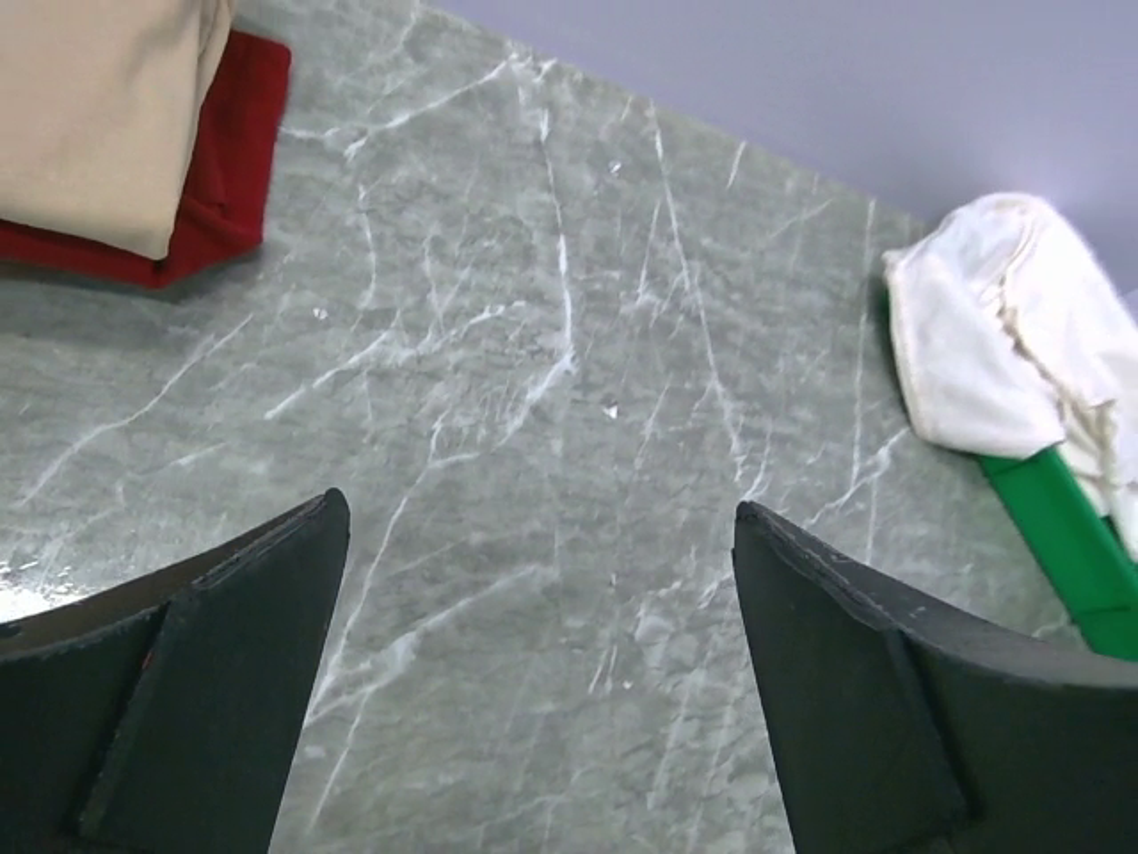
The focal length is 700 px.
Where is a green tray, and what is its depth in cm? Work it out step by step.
Position in the image: (1076, 547)
Edge pixels: (1042, 568), (1110, 527)
Size in the image = √((1110 - 1042)² + (568 - 527)²) = 79 px
Actual size ≈ 6.3 cm
Distance from the camera = focal length × actual size / size in the image = 700 × 6.3 / 79 = 55.8 cm
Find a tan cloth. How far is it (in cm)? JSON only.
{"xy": [104, 79], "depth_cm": 27.4}
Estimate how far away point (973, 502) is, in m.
0.550
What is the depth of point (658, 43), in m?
0.520
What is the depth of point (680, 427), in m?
0.449
